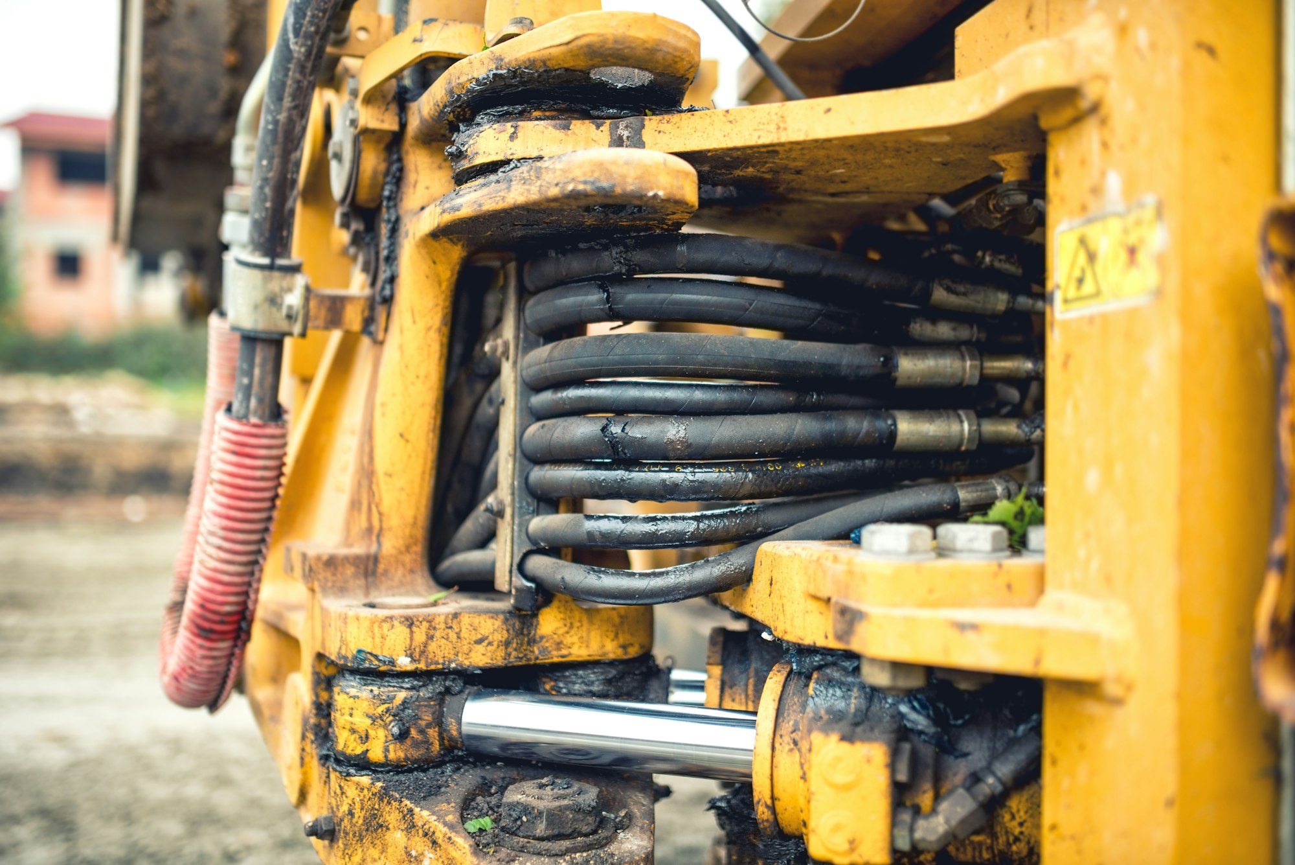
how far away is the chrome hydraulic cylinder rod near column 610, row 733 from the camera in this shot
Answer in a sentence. The camera is 747 mm from the chrome hydraulic cylinder rod near column 610, row 733.
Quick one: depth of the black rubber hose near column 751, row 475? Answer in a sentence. It's roughly 721 mm from the lens.
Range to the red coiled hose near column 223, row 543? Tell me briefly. Roughly 880 mm.
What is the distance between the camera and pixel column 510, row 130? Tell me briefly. Roughly 713 mm from the viewpoint.
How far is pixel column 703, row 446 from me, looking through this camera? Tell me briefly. Looks like 712 mm.
